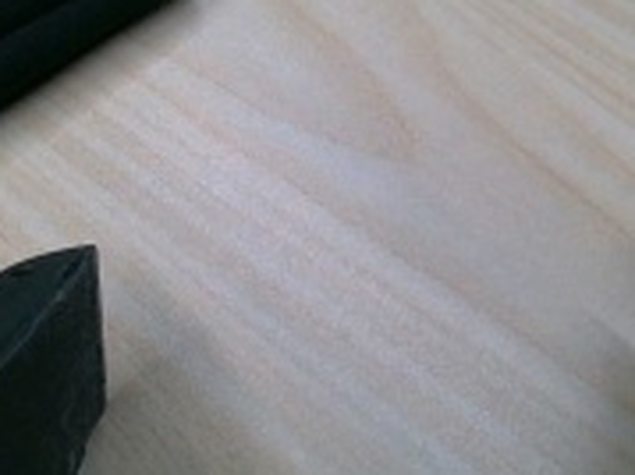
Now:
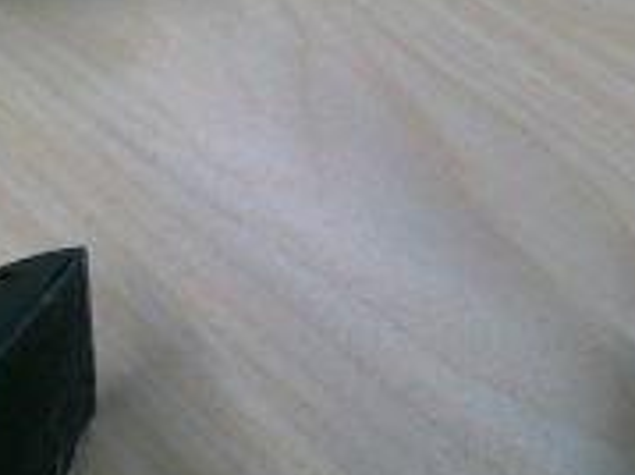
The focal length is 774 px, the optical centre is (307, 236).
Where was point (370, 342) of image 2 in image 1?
[197, 99]
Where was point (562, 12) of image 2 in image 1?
out of view
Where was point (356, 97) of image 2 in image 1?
out of view
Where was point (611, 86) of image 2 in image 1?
out of view
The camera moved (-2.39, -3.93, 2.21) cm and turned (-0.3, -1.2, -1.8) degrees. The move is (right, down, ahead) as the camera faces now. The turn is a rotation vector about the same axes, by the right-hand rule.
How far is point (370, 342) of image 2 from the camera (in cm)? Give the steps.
Match in image 1: (197, 99)
Lens distortion: small
With the camera's turn undone = (197, 99) rotated by (0.3, 1.2, 1.8) degrees = (218, 92)
Parallax in y = 92 − 342 = -250 px
Pixels from centre = 92 − 236 = -144 px
Depth = (focal length × move down − pixels from centre × move ahead) / parallax = (774 × (-3.93) − (-144) × 2.21) / (-250) = (-3041.82 − (-318.24)) / (-250) = -2723.58 / (-250) = 10.9 cm
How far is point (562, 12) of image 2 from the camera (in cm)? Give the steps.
Match in image 1: out of view, so can't triangulate
Estimated depth ≈ 14.0 cm
